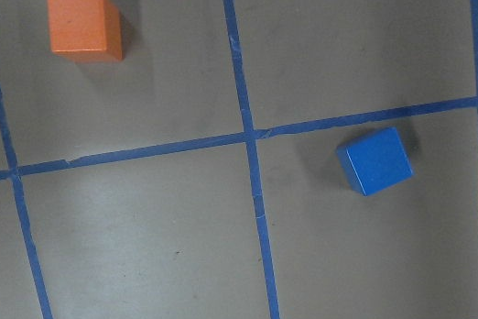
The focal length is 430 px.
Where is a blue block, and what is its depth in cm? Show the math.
Pixel: (374, 161)
Edge pixels: (346, 174), (403, 150)
Size in pixels = √((403 - 346)² + (174 - 150)²) = 62 px
Physical size ≈ 5.7 cm
Depth = focal length × physical size / size in pixels = 430 × 5.7 / 62 = 39.5 cm
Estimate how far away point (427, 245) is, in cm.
45.6
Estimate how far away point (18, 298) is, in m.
0.463
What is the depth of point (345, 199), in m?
0.447
